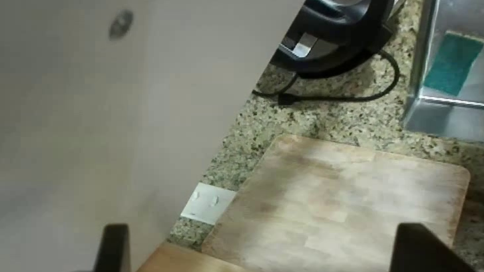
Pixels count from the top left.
From this vantage point, how far off is the green sponge?
[1] 172.7 cm [2] 93.4 cm
Answer: 2
How wide does the hand have to open to take the green sponge?
[1] 6.9 cm [2] 3.1 cm [3] 4.6 cm
Answer: 1
